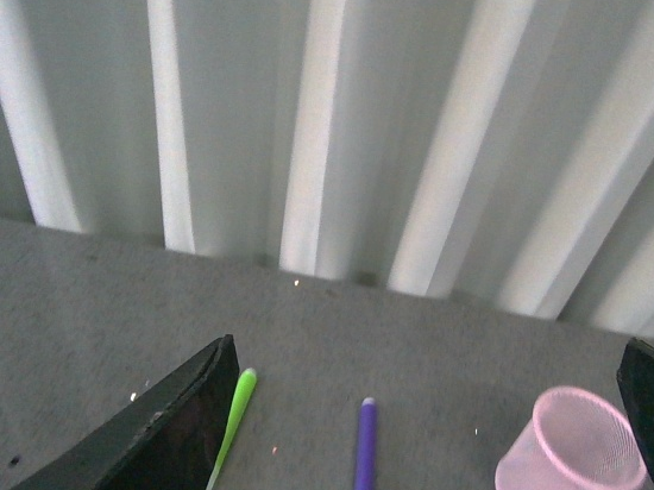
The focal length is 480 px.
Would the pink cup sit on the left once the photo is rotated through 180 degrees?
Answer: yes
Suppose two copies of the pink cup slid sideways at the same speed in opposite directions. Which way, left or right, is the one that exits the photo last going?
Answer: left
